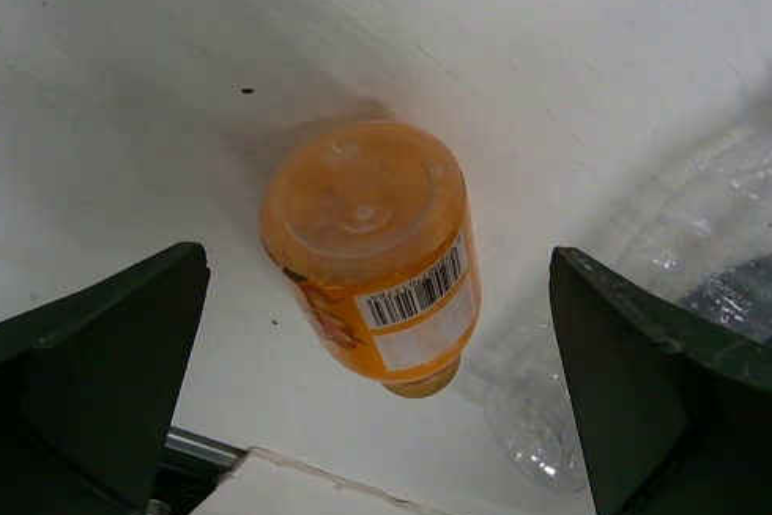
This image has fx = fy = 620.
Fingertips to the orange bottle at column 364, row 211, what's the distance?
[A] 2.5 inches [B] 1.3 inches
[B]
